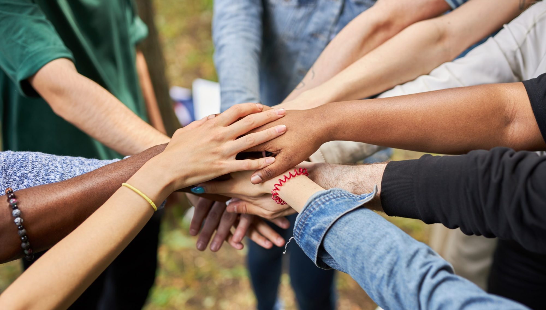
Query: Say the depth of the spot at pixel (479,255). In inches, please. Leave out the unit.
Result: 38.7
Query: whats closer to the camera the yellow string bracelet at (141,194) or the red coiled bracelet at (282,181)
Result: yellow string bracelet
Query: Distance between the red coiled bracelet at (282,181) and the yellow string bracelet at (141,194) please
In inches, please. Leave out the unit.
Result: 7.8
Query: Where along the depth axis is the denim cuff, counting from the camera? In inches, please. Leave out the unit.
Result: 23.0
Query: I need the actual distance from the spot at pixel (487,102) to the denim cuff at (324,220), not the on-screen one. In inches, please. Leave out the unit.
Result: 10.9
